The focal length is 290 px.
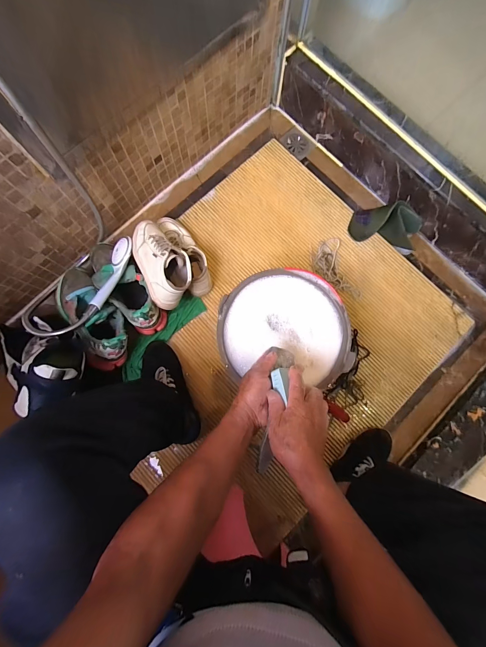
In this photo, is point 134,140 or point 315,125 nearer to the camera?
point 134,140

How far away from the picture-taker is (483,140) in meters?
1.010

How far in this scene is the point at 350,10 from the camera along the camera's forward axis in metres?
1.051

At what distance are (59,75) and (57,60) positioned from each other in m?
0.019

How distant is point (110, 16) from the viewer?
45.0cm

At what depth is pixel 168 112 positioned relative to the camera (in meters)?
0.685

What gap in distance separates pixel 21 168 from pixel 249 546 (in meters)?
0.865

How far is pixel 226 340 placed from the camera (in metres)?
0.627

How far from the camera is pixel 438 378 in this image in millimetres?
818

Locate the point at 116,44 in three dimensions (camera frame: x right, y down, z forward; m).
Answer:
(-0.214, -0.474, 0.482)

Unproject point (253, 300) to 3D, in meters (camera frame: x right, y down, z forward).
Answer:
(0.023, -0.053, 0.646)

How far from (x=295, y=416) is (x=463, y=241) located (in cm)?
72.2

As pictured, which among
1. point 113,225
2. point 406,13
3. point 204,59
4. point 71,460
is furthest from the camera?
point 406,13

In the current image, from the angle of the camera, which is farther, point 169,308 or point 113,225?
point 113,225

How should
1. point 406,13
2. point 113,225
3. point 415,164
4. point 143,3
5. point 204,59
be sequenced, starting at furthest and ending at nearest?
1. point 406,13
2. point 113,225
3. point 415,164
4. point 204,59
5. point 143,3

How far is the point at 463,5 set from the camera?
105.6 cm

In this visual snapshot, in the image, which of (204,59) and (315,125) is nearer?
(204,59)

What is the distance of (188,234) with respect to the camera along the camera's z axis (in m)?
0.825

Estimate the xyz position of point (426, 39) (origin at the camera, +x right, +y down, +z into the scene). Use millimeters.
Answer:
(677, -1055, 1067)

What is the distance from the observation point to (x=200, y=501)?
1.264 feet

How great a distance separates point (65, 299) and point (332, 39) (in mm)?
1284

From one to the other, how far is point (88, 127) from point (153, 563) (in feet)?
2.344

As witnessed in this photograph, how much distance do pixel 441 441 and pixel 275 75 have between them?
1.122 metres
